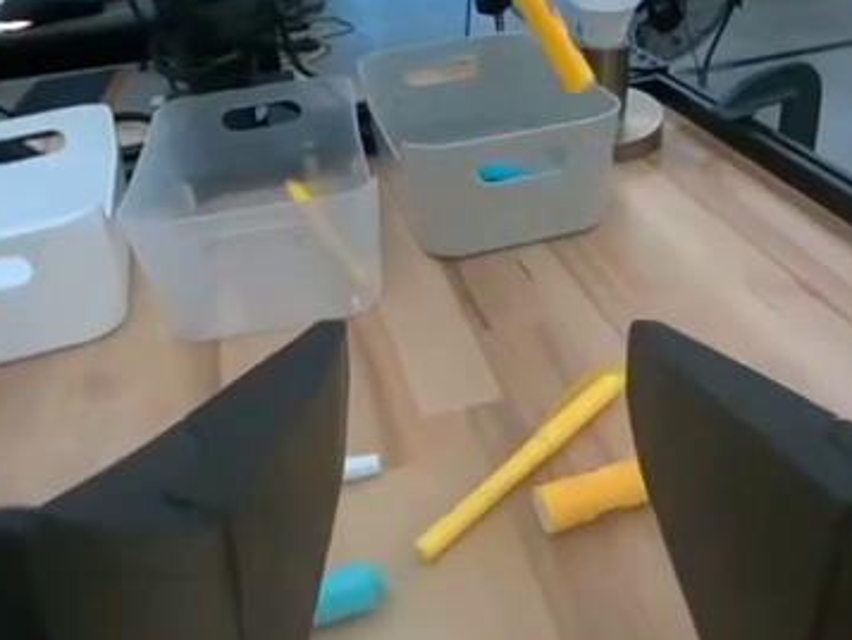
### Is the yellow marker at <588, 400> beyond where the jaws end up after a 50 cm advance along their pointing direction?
Nope.

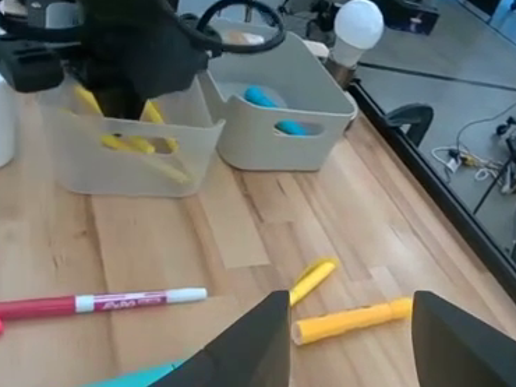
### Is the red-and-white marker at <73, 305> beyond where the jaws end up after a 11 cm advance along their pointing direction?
Yep.

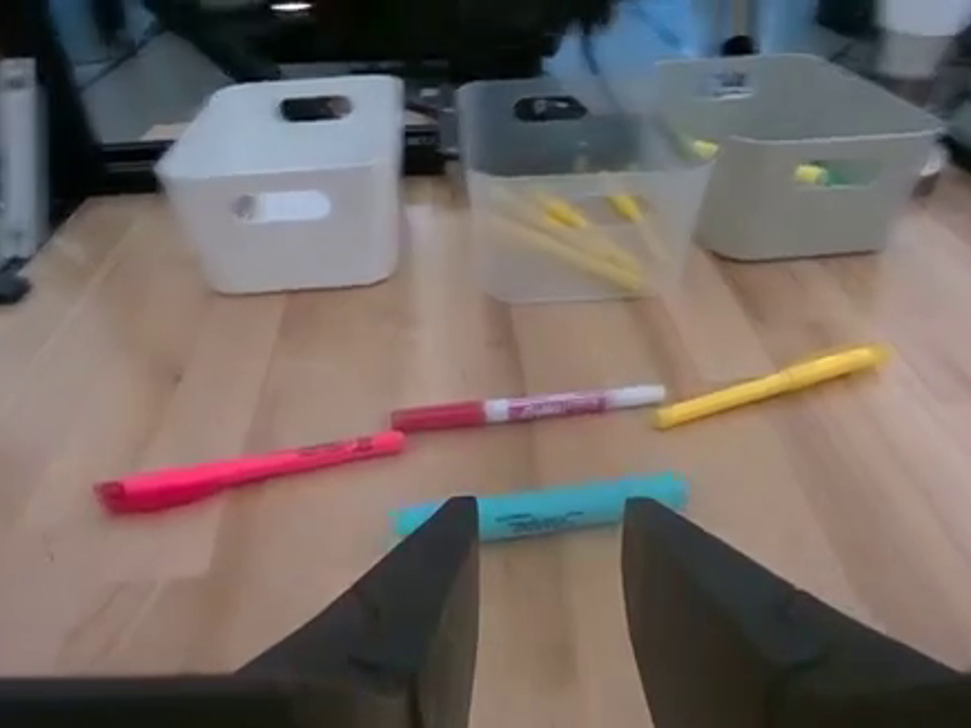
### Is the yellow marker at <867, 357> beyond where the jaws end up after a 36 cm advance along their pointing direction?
Nope.

